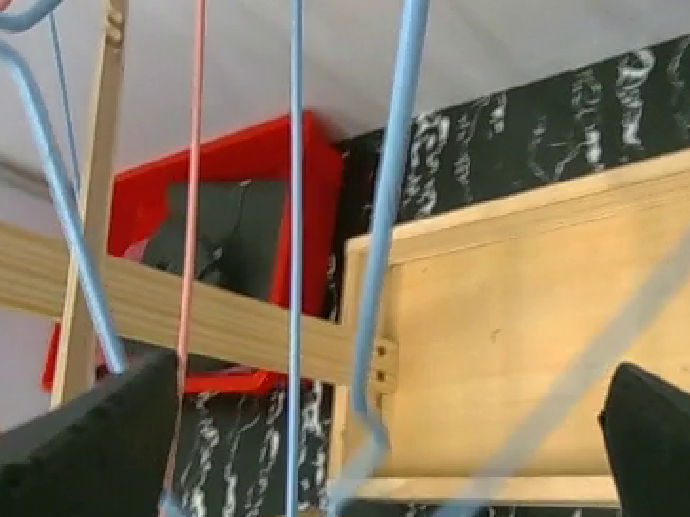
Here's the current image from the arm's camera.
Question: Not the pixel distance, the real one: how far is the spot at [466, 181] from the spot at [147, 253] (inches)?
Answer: Approximately 17.5 inches

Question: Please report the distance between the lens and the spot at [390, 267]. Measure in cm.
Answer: Approximately 72.3 centimeters

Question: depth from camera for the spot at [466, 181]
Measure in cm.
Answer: Approximately 70.7 centimeters

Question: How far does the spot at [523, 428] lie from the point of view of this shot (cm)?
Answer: Approximately 57.7 centimeters

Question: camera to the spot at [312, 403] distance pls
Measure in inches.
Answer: Approximately 29.4 inches

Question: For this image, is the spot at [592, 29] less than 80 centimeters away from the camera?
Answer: Yes

